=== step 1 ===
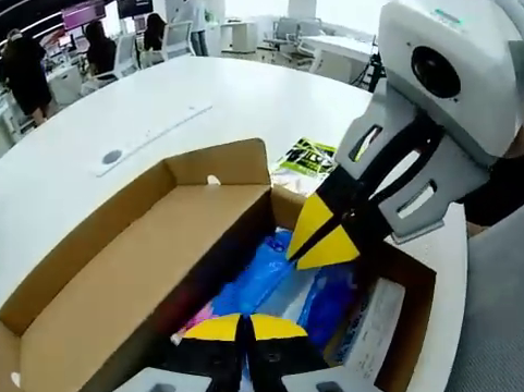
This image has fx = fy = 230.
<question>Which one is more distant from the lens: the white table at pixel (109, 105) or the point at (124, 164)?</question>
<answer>The white table at pixel (109, 105).</answer>
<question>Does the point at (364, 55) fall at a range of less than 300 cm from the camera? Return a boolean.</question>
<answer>True</answer>
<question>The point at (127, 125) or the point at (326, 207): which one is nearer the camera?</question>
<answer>The point at (326, 207).</answer>
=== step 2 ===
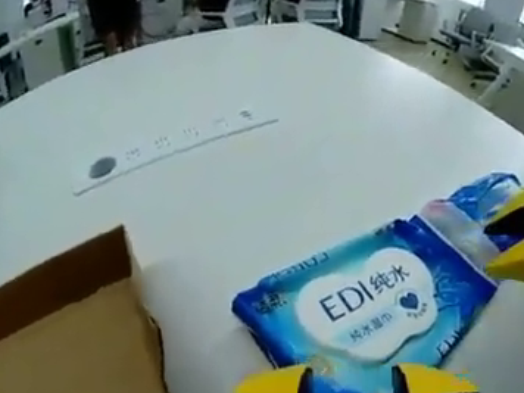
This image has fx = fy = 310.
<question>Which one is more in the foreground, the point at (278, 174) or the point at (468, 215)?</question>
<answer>The point at (468, 215).</answer>
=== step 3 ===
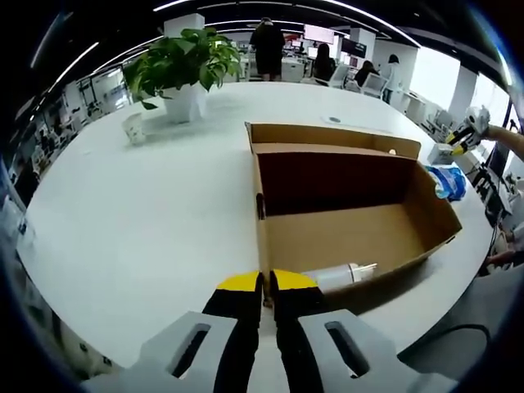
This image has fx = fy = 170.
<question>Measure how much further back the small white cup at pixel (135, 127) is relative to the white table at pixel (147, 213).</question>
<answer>About 11.7 cm.</answer>
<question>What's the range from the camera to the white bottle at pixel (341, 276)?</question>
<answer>About 16.1 cm.</answer>
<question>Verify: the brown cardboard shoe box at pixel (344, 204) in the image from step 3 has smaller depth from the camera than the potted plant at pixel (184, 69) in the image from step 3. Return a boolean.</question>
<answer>True</answer>
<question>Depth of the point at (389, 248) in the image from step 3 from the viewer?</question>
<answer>About 20.8 cm.</answer>
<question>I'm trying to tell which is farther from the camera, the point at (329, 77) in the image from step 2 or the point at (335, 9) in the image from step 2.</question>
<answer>The point at (335, 9) in the image from step 2.</answer>
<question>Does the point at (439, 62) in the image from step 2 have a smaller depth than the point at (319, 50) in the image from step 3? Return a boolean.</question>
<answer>False</answer>
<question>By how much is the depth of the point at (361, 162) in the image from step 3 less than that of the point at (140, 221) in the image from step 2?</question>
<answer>8.7 cm.</answer>
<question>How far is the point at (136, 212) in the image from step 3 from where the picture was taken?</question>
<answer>About 24.0 cm.</answer>
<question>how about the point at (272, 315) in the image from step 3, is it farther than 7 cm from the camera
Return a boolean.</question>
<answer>True</answer>
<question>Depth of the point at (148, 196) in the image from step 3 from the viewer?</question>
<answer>About 26.6 cm.</answer>
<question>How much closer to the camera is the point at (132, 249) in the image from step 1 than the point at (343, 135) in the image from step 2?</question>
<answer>22.4 cm.</answer>
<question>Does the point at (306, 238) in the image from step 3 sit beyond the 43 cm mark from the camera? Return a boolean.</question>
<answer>False</answer>
